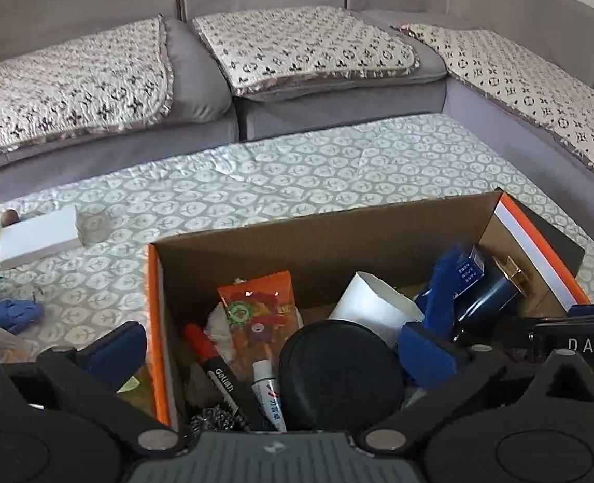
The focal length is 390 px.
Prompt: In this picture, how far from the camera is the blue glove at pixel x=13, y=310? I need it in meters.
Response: That's 0.278 meters.

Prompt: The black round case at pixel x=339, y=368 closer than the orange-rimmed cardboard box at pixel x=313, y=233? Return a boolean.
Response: true

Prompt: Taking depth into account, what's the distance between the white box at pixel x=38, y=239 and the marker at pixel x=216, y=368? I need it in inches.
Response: It comes to 10.6 inches.

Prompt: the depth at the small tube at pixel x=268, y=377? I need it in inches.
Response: The camera is 8.5 inches from the small tube at pixel x=268, y=377.

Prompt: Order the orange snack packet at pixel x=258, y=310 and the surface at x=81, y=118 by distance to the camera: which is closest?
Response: Should be the orange snack packet at pixel x=258, y=310.

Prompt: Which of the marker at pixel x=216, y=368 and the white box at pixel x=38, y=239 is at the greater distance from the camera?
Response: That would be the white box.

